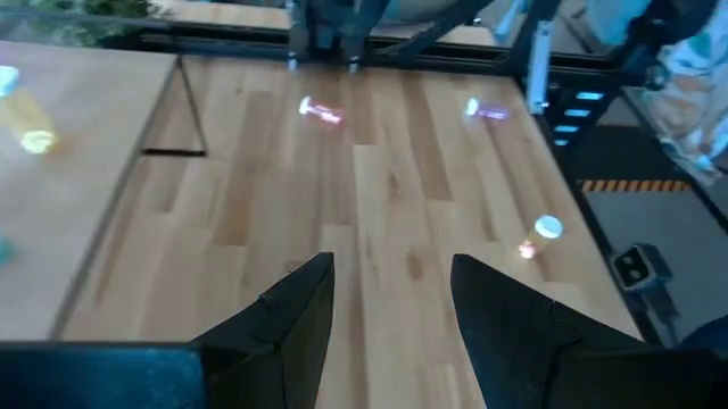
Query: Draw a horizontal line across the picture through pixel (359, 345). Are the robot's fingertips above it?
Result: Yes.
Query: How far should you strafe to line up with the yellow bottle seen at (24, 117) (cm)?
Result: Left 26 centimeters.
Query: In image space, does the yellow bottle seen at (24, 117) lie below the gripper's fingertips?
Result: No.
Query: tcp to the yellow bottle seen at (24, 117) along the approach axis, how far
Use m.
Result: 0.17 meters.
